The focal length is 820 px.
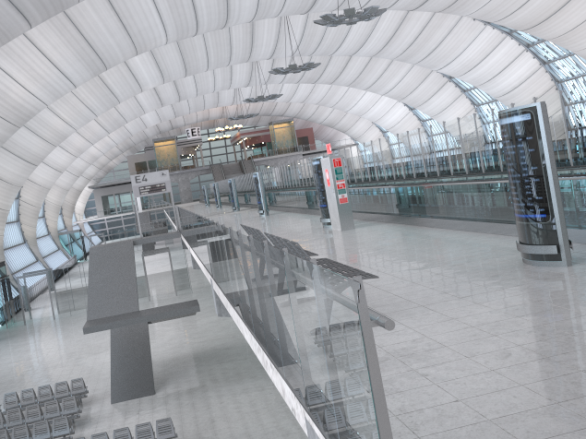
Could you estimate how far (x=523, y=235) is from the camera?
9.65 m

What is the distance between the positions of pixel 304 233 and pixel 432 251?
8.49m

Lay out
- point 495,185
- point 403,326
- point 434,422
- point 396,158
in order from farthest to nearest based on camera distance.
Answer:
point 396,158, point 495,185, point 403,326, point 434,422

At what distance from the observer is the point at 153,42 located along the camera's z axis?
49.8 meters

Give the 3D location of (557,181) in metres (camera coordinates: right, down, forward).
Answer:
(2.98, -0.43, 9.03)

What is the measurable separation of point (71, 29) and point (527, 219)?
127 feet

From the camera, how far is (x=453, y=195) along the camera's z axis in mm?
15358

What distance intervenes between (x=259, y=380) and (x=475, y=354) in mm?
22016

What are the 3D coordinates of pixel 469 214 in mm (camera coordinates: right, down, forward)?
(3209, -90, 14749)

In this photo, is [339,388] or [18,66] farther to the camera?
[18,66]

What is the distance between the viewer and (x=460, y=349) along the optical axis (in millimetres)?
6263

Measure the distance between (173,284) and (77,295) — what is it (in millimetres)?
9513

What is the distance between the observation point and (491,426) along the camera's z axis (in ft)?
14.6

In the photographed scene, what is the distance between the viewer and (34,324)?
52.3 m

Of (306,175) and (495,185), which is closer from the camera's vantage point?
(495,185)

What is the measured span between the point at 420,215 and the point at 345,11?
26039 millimetres

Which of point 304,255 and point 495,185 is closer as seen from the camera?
point 304,255

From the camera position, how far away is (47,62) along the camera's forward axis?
45097 mm

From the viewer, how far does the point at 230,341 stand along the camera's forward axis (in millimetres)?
35125

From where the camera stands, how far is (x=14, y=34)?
105 ft

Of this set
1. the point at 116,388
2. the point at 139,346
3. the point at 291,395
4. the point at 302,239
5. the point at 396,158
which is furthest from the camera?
the point at 139,346

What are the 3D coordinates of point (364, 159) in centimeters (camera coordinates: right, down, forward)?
(242, -203, 2730)

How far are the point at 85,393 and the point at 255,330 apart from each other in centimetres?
2253
